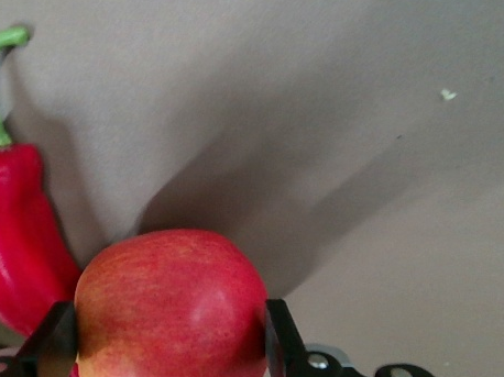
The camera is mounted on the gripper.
What is the current distance between the fingertips and the red apple at (171, 322) (mm)? Use a full sentence.
Answer:
The distance separating the red apple at (171, 322) from the fingertips is 27 mm.
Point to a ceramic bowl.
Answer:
I can't tell, because I don't see any ceramic bowl.
The chili pepper at (3, 226) on the left side of the tool?
Answer:
yes
